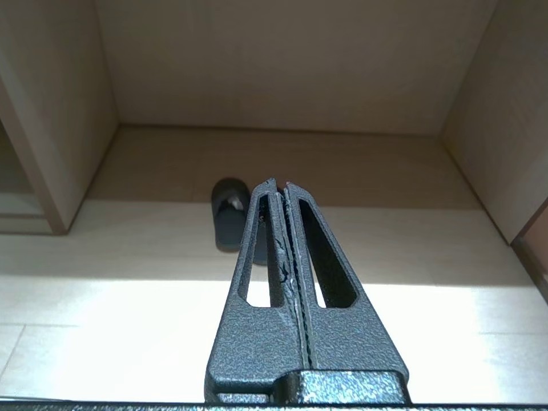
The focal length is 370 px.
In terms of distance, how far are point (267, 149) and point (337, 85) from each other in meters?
0.308

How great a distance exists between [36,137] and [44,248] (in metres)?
0.291

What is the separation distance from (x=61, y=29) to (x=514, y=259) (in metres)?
1.265

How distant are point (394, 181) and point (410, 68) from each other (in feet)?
1.199

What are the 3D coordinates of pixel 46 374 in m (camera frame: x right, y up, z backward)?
(-0.438, -0.324, -0.674)

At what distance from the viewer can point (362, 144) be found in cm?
129.2

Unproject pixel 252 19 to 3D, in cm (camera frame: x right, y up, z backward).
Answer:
(-6.6, 54.3, -106.8)

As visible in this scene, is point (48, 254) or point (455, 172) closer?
point (48, 254)

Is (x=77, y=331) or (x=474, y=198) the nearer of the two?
(x=77, y=331)

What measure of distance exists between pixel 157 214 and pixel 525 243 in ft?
3.152

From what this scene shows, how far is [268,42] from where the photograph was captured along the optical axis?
1116mm

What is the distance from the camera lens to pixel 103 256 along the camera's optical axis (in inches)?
34.50

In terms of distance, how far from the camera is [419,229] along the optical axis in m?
1.033

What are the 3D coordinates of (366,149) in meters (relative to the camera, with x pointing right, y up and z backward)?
(0.312, 0.192, -1.278)

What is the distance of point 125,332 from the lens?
0.748 meters

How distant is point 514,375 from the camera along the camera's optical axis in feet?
2.515

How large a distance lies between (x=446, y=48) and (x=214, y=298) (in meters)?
1.011

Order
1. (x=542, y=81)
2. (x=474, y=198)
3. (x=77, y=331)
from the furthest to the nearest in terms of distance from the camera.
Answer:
1. (x=474, y=198)
2. (x=542, y=81)
3. (x=77, y=331)

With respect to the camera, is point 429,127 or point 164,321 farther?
point 429,127

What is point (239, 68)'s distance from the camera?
45.79 inches

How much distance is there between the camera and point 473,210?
1.104 m

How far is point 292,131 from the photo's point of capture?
4.318 feet

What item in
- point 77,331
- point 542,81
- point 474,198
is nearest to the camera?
point 77,331
